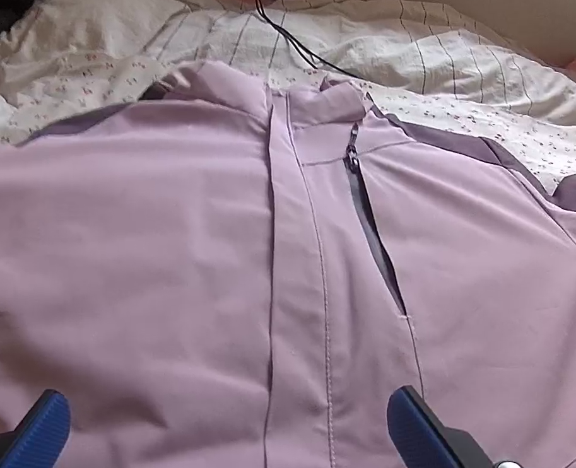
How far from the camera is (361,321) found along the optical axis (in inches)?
6.85

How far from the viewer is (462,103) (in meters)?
0.508

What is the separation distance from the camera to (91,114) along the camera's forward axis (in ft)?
0.930

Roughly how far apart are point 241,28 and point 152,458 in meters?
0.584

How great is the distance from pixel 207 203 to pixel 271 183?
0.047 meters

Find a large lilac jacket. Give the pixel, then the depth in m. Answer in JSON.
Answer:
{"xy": [162, 292], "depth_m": 0.149}

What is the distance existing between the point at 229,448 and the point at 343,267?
0.108 metres

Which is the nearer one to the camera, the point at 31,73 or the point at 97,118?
the point at 97,118

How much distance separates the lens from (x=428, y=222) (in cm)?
23.8

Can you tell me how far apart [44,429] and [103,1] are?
24.56 inches

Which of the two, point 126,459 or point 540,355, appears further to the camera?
point 540,355

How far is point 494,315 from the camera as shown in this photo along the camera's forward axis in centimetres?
18.3

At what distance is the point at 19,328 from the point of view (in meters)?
0.114

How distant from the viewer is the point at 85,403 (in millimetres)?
110

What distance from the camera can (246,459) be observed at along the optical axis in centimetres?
12.1

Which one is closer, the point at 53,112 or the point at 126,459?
the point at 126,459

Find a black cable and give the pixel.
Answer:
(289, 32)

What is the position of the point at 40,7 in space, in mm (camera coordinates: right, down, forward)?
(-364, -381, 448)

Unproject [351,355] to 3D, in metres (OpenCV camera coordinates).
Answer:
(0.028, 0.052, 0.162)
